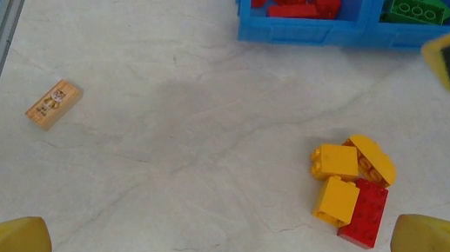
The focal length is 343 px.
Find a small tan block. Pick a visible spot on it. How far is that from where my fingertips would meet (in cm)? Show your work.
Where the fingertips would meet: at (219, 234), depth ≈ 9.3 cm
Small tan block: at (54, 104), depth ≈ 40.1 cm
Forward = object depth − fingertip depth = 40.1 − 9.3 = 30.8 cm
Right of the fingertips ≈ -19.3 cm
Down from the fingertips ≈ -3.7 cm
Distance = √(forward² + right² + down²) = √(30.8² + (-19.3)² + (-3.7)²) = 36.5 cm
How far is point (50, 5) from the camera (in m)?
0.488
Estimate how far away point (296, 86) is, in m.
0.435
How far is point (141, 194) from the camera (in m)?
0.370
